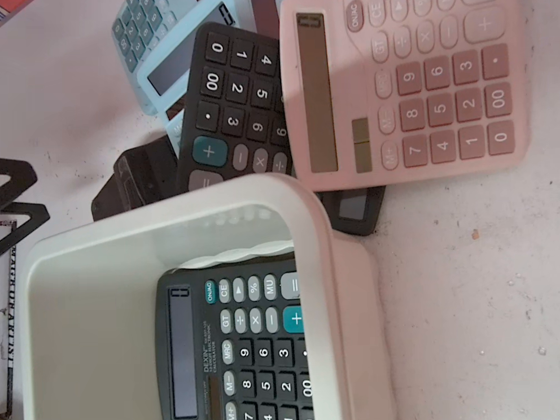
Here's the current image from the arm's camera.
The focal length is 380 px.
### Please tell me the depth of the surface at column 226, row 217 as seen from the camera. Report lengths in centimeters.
approx. 18.7 cm

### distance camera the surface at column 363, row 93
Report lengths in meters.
approx. 0.253 m

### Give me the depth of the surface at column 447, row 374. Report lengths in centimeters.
approx. 24.0 cm

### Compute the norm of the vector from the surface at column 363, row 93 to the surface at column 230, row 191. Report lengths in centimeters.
approx. 12.9 cm

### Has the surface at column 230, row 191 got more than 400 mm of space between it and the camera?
no

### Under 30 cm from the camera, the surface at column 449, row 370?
yes

